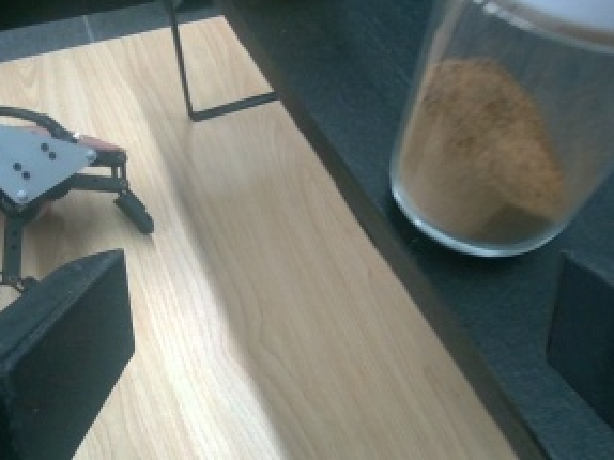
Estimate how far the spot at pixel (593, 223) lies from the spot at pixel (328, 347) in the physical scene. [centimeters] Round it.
It's about 23 cm.

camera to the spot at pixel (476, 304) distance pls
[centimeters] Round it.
About 14 cm from the camera.

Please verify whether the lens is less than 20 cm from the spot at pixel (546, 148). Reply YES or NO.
YES.

